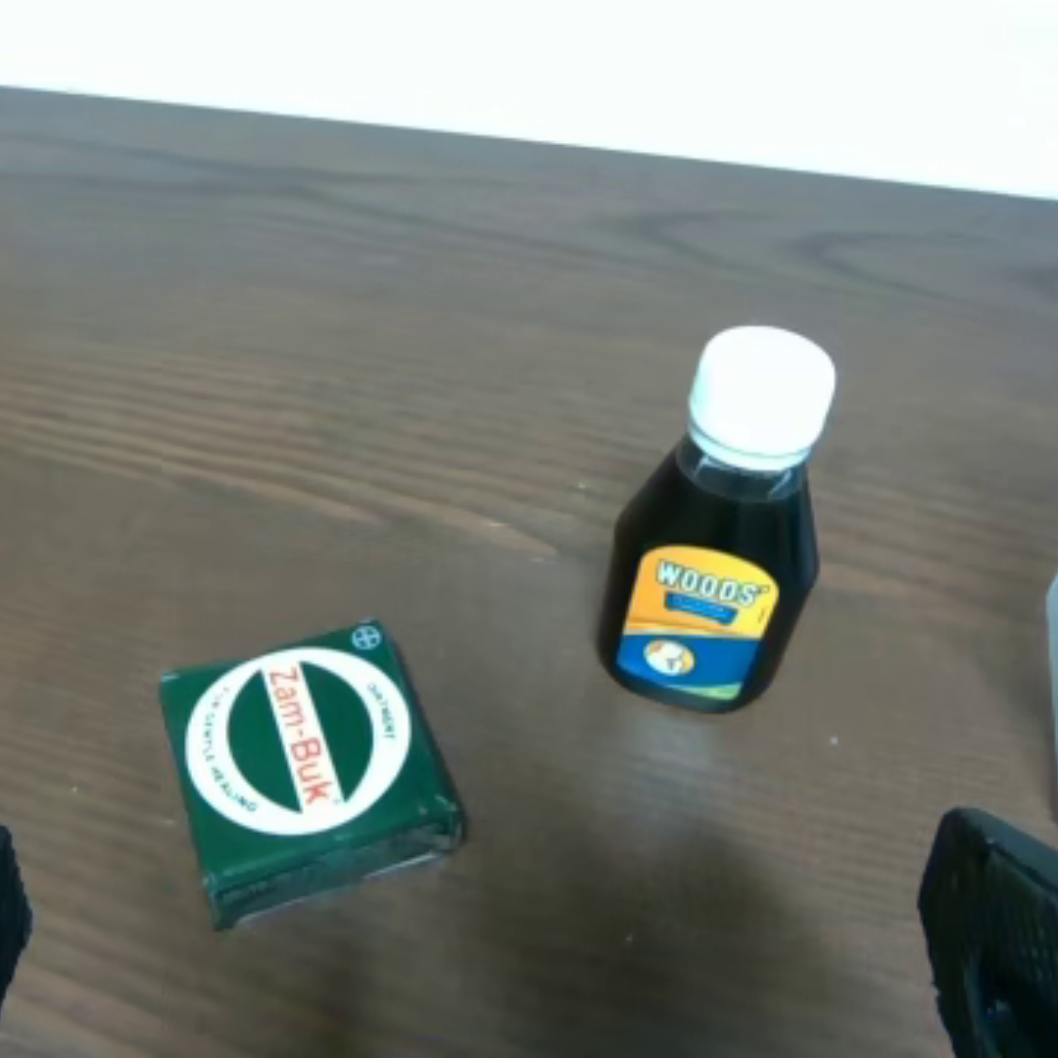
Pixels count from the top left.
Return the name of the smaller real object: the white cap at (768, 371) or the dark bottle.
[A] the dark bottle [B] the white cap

[B]

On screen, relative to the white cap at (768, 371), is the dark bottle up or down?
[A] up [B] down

[B]

